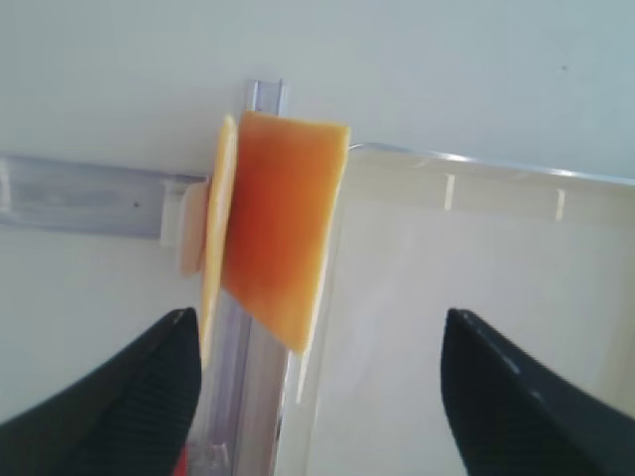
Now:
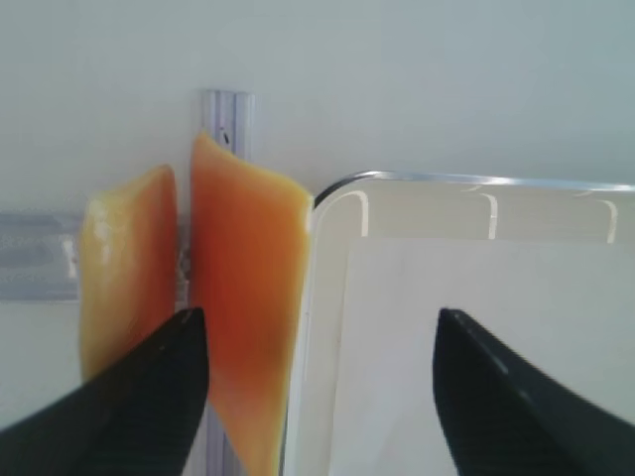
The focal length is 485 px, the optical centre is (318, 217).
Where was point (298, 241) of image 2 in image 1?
[341, 157]
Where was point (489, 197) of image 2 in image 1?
[450, 177]
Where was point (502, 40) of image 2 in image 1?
[461, 62]
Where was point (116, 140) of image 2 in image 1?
[181, 111]
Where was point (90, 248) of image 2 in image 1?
[227, 141]
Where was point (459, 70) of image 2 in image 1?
[431, 81]
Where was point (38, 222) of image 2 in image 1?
[114, 170]
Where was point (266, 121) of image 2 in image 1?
[292, 106]
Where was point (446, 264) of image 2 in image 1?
[418, 226]
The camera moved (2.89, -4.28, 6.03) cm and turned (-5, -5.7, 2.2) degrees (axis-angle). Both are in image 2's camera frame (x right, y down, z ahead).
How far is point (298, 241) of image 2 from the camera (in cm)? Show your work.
In image 1: (341, 157)
Lens distortion: small
Without the rotation = (341, 157) rotated by (5, 5.7, -2.2) degrees = (387, 111)
Parallax in y = 111 - 241 = -130 px
Pixels from centre = 111 - 217 = -106 px
Depth = (focal length · move down - pixels from centre · move ahead) / parallax = (485 · (-4.28) - (-106) · 6.03) / (-130) = (-2075.8 - (-639.18)) / (-130) = -1436.62 / (-130) = 11.1 cm
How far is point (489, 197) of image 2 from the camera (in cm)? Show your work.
In image 1: (450, 177)
Lens distortion: small
Without the rotation = (450, 177) rotated by (5, 5.7, -2.2) degrees = (503, 126)
Parallax in y = 126 - 197 = -71 px
Pixels from centre = 126 - 217 = -91 px
Depth = (focal length · move down - pixels from centre · move ahead) / parallax = (485 · (-4.28) - (-91) · 6.03) / (-71) = (-2075.8 - (-548.73)) / (-71) = -1527.07 / (-71) = 21.5 cm
